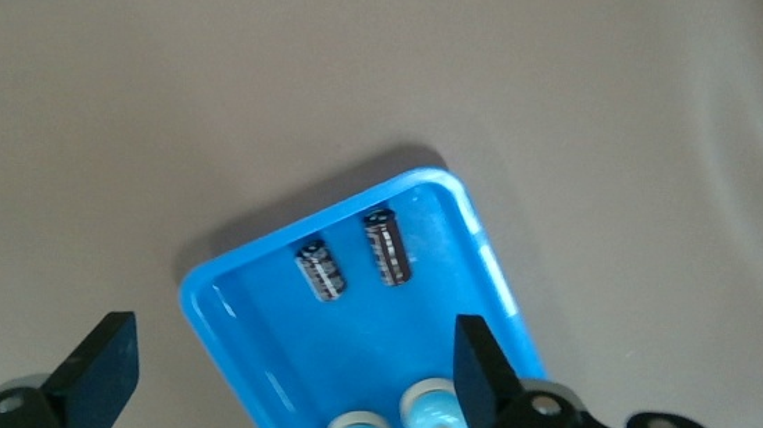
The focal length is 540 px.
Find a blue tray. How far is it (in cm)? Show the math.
Location: (302, 359)
Edges: (240, 400), (504, 280)
Span in the image = √((504 − 240)² + (400 − 280)²) = 290 px
Real span ≈ 26.2 cm
Depth = focal length × real span ÷ span in the image = 540 × 26.2 ÷ 290 = 48.8 cm
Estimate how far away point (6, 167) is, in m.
0.46
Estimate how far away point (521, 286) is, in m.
0.51
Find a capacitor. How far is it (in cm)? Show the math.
Location: (314, 259)
Edges: (307, 245), (336, 297)
Span in the image = √((336 − 307)² + (297 − 245)²) = 60 px
Real span ≈ 5.1 cm
Depth = focal length × real span ÷ span in the image = 540 × 5.1 ÷ 60 = 45.9 cm
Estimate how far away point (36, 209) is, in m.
0.47
